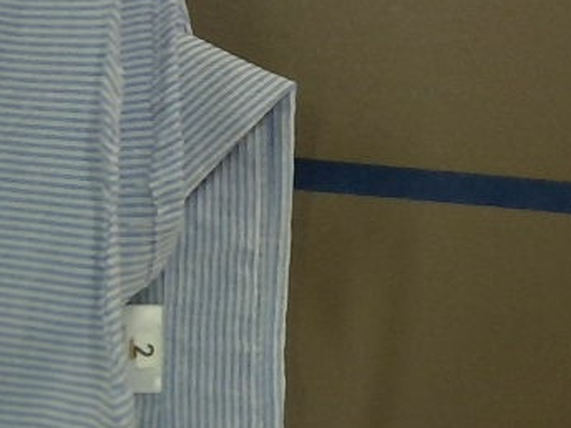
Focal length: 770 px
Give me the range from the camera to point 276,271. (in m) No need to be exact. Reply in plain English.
Roughly 0.23 m from the viewpoint.
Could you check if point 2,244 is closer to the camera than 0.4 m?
Yes
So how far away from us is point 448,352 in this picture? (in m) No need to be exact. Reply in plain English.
Point 448,352 sits about 0.24 m away.
